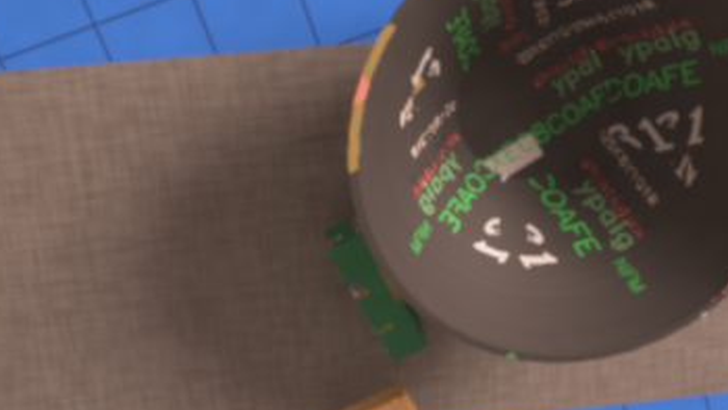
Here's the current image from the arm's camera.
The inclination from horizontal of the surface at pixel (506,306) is 59 deg.
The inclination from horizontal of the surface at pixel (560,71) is 0 deg.
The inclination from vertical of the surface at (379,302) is 90 deg.
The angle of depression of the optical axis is 70 deg.
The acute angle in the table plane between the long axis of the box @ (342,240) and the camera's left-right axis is 62 deg.
